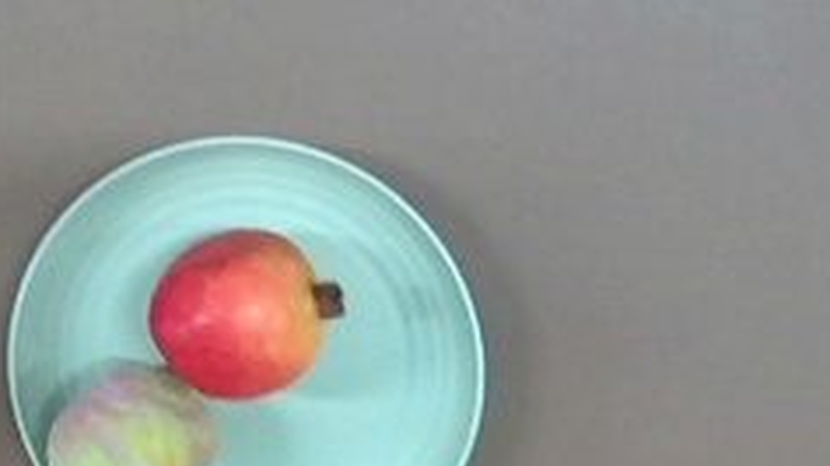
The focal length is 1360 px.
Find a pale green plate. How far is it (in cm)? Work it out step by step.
Location: (341, 464)
Edge pixels: (8, 367), (481, 367)
Size in the image = 481 - 8 = 473 px
True size ≈ 22.5 cm
Depth = focal length * true size / size in the image = 1360 * 22.5 / 473 = 64.7 cm
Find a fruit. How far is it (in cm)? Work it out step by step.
Location: (239, 306)
Edge pixels: (179, 375), (300, 254)
Size in the image = sqrt((300 - 179)^2 + (375 - 254)^2) = 171 px
True size ≈ 7.3 cm
Depth = focal length * true size / size in the image = 1360 * 7.3 / 171 = 58.1 cm
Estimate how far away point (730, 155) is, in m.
0.615
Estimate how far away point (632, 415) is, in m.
0.649
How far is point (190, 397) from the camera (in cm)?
62.3
